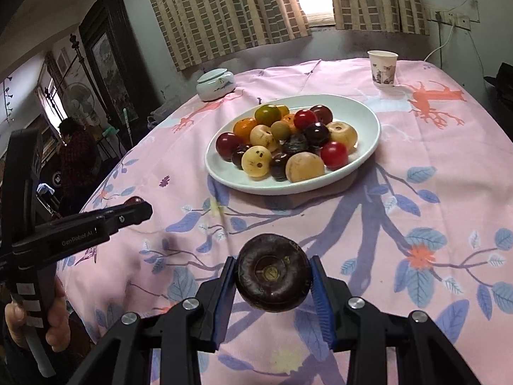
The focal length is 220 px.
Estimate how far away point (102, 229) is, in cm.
12.2
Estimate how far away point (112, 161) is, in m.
2.326
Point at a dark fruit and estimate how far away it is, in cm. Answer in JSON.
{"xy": [274, 280], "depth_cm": 10.7}
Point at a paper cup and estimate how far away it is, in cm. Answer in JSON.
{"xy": [382, 61], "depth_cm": 35.8}
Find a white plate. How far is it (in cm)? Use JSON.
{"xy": [349, 111], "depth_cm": 31.5}
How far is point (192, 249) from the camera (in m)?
0.231
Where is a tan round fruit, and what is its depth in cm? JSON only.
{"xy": [305, 165], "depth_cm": 22.0}
